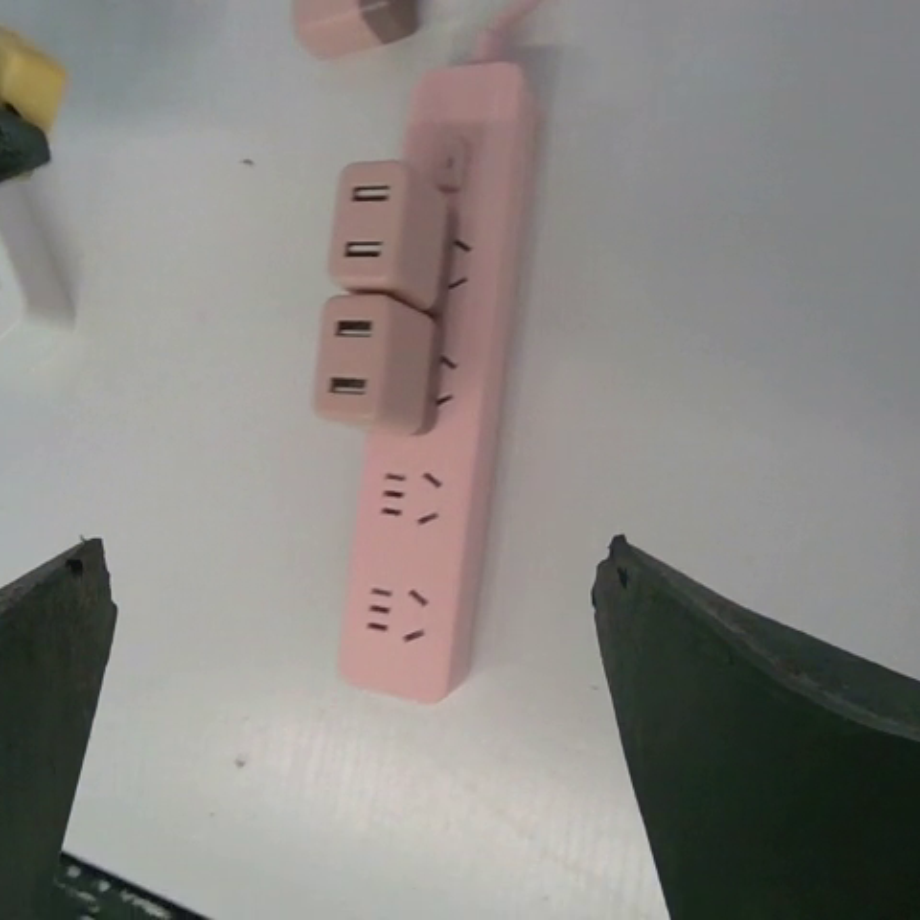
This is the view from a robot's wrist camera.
<question>If the gripper wants to line up with the pink power strip, which way should it move laterally?</question>
<answer>right</answer>
<question>Is the gripper's fingertip position short of the pink power strip after moving 50 cm forward?</question>
<answer>no</answer>
